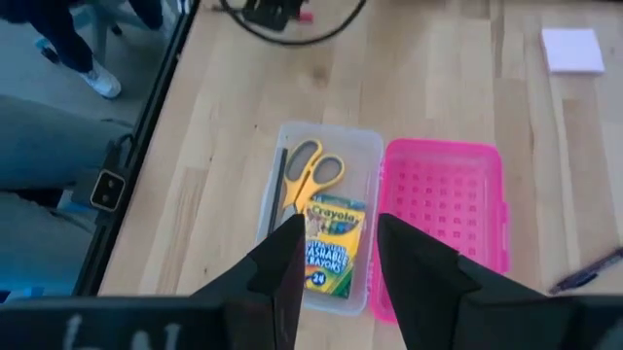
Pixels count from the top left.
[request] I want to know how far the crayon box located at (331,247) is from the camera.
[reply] 35.3 centimetres
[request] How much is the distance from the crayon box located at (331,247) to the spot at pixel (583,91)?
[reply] 43.2 centimetres
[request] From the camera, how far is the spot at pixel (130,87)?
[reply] 143.7 centimetres
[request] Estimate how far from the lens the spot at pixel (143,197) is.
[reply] 41.6 centimetres
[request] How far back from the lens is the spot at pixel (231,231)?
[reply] 39.8 centimetres
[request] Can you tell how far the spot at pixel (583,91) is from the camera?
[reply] 44.9 centimetres
